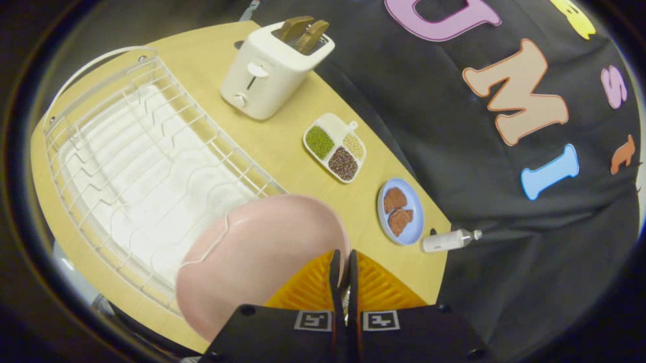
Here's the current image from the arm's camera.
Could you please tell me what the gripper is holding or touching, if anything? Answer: The gripper's jaws look closed at the edge of the pink bowl, and they may be touching it.
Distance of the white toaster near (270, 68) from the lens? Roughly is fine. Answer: 282 mm
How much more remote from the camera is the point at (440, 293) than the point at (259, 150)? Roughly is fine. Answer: 397 mm
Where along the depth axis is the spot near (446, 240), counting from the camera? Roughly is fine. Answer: 484 mm
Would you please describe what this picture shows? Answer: A gripper with yellow-orange fingers reaches over a pale yellow table holding a white dish rack, a large pink bowl, a white toaster with brown slices in it, a divided dish, a blue plate with brown pieces and a small bottle, beside a dark cloth with colourful letters on it.
